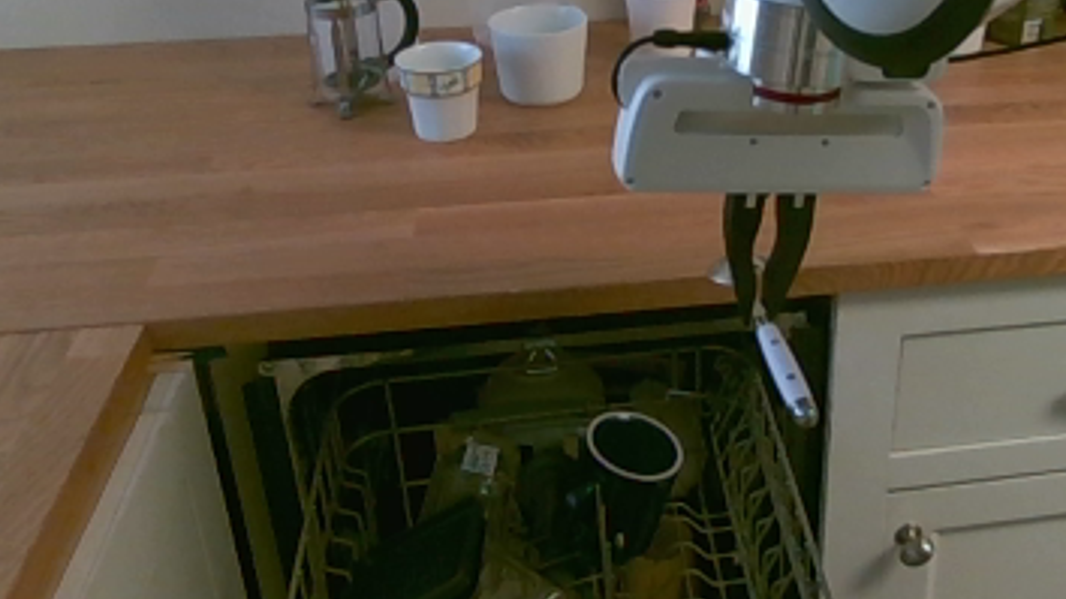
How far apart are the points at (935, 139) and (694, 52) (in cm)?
16.2
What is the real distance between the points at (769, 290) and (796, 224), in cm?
5.3
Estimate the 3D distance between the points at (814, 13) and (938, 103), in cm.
18.4
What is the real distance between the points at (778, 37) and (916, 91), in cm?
10.2
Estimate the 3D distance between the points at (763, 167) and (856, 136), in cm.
6.1
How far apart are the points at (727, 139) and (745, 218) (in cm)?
5.9
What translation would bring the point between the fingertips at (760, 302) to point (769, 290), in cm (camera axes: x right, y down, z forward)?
0.6, -0.9, -0.7
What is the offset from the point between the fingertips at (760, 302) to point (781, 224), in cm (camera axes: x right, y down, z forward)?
1.1, -5.3, -3.3
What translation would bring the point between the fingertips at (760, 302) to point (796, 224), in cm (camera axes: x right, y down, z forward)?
2.1, -5.3, -3.1
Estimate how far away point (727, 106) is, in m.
0.719
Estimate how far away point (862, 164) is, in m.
0.749
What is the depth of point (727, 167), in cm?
73.2
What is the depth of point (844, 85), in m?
0.723
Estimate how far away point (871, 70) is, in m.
0.706
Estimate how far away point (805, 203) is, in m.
0.760
